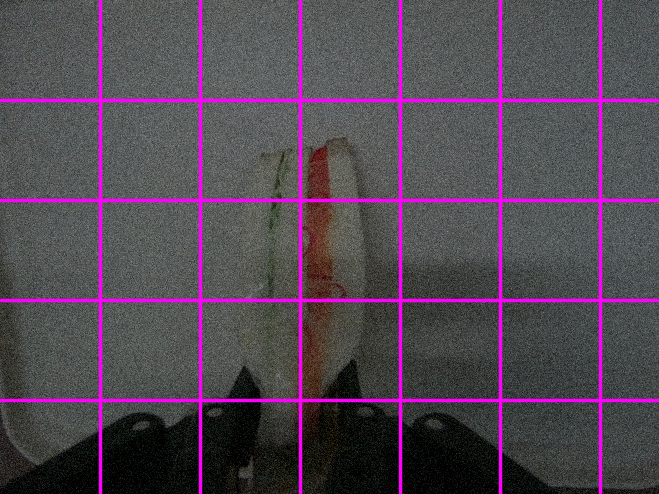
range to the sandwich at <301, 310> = 13.4cm.
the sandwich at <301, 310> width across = 4.5cm.
